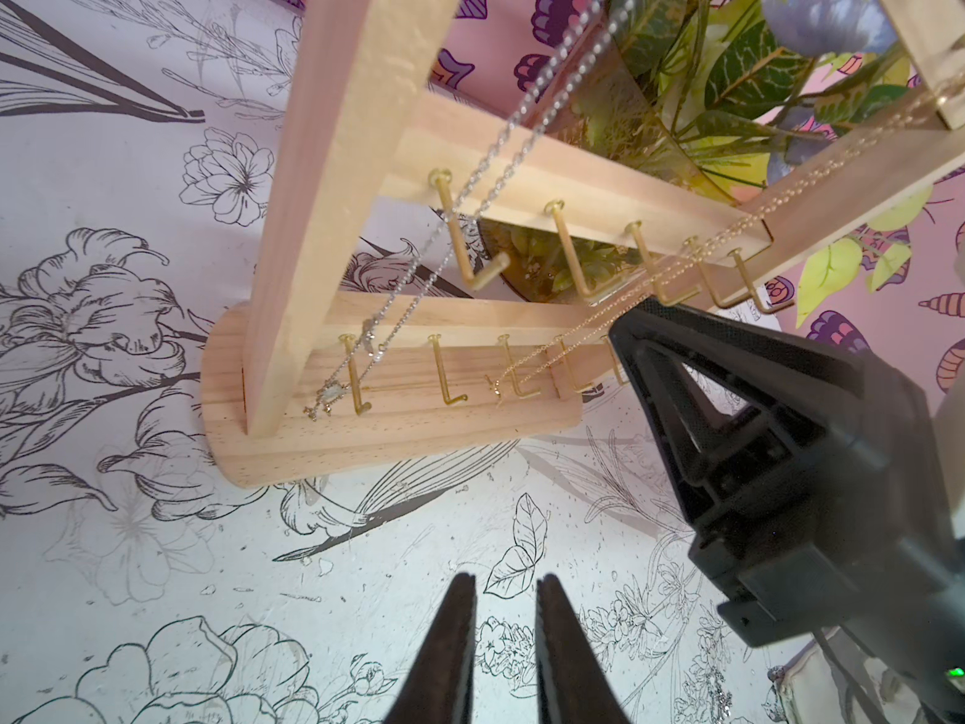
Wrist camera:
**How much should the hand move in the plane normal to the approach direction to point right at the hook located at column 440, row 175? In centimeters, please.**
1.7 cm to the left, then 8.0 cm up

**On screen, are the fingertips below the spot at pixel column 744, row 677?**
no

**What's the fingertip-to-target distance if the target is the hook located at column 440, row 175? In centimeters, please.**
9.6 cm

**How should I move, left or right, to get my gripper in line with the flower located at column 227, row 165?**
left

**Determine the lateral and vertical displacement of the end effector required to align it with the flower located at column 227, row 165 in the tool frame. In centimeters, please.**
17.2 cm to the left, then 7.4 cm up

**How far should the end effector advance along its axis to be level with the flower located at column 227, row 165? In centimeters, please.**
21.5 cm

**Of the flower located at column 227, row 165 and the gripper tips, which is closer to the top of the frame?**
the flower located at column 227, row 165

